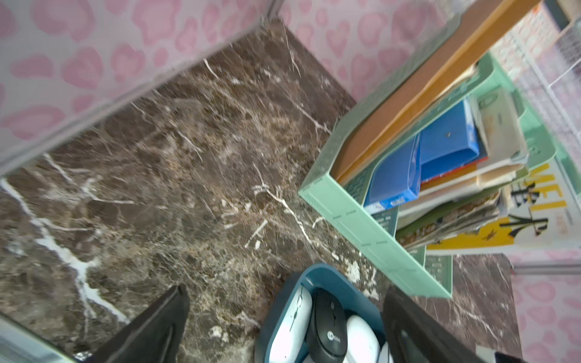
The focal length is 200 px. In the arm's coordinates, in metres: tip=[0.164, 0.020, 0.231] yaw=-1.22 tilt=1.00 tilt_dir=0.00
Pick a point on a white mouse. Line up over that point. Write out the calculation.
White mouse: pixel (289, 338)
Spot straight below the gripper: (204, 288)
Offset right in the picture ≈ 0.105 m
Offset up in the picture ≈ -0.054 m
Picture right, in the arm's axes = (cos(yaw), sin(yaw)) = (cos(-1.22), sin(-1.22)) = (0.344, -0.939)
Picture up, in the arm's axes = (-sin(yaw), cos(yaw)) = (0.939, 0.344)
Move = offset right × picture right + offset up × picture up = 0.105 × (0.344, -0.939) + (-0.054) × (0.939, 0.344) = (-0.015, -0.117) m
Goal = tip + move = (0.164, 0.020) + (-0.015, -0.117) = (0.149, -0.097) m
Distance to move = √((-0.015)² + (-0.117)²) = 0.118 m
Lined up before moving (within 0.02 m)? 0.118 ≥ 0.02, so no
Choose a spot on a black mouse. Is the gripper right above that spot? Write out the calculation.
Black mouse: pixel (327, 324)
Spot straight below the gripper: (204, 288)
Offset right in the picture ≈ 0.161 m
Offset up in the picture ≈ -0.043 m
Picture right, in the arm's axes = (cos(yaw), sin(yaw)) = (cos(-1.22), sin(-1.22)) = (0.344, -0.939)
Picture up, in the arm's axes = (-sin(yaw), cos(yaw)) = (0.939, 0.344)
Move = offset right × picture right + offset up × picture up = 0.161 × (0.344, -0.939) + (-0.043) × (0.939, 0.344) = (0.015, -0.166) m
Goal = tip + move = (0.164, 0.020) + (0.015, -0.166) = (0.179, -0.146) m
Distance to move = √(0.015² + (-0.166)²) = 0.167 m
Lined up (within 0.02 m)? 0.167 ≥ 0.02, so no
